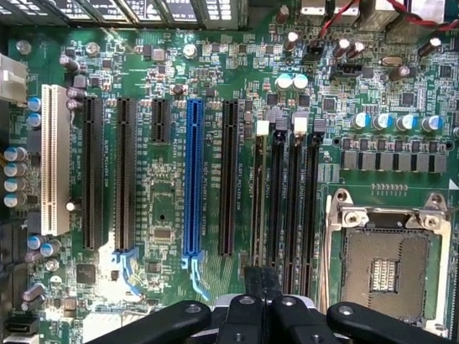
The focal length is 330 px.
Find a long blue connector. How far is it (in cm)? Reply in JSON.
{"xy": [191, 180], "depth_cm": 19.1}
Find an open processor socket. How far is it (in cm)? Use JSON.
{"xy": [386, 264], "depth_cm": 19.6}
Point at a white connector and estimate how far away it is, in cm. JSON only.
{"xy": [50, 158], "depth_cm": 18.5}
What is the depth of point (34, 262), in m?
0.20
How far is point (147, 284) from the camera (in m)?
0.20
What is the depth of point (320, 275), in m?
0.20
